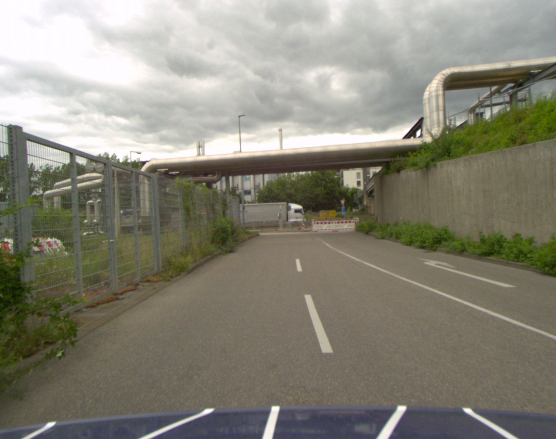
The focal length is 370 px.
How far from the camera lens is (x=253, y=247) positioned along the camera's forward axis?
19.1 metres

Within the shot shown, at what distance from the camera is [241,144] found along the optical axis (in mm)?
35971

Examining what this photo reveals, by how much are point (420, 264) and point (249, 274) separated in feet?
17.8

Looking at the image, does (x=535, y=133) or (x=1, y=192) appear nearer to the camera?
(x=1, y=192)

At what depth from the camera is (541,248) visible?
1086cm

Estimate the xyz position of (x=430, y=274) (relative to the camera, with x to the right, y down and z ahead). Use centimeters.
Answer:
(407, 146, 993)

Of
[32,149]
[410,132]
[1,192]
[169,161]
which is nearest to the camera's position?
[1,192]

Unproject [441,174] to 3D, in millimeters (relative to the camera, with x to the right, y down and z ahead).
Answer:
(7334, -1993, 16737)

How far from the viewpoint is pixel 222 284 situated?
9249 millimetres

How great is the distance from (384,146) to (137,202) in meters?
17.8

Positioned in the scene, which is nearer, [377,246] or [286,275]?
[286,275]

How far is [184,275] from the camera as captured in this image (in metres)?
10.4

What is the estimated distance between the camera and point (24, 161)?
15.9 ft

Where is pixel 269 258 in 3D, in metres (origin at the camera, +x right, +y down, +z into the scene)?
(-0.29, 1.51, 14.32)

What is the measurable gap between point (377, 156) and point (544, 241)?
43.2 ft

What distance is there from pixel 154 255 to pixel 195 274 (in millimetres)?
1868

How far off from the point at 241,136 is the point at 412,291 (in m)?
30.3

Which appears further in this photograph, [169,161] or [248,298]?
[169,161]

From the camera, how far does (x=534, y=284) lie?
8.52 metres

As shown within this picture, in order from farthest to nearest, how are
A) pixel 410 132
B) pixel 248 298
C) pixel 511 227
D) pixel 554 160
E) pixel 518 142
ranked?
pixel 410 132, pixel 518 142, pixel 511 227, pixel 554 160, pixel 248 298

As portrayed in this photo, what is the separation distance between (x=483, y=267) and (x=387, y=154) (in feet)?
43.1

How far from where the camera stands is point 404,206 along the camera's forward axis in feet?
72.7

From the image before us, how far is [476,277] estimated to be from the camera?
9.35 meters
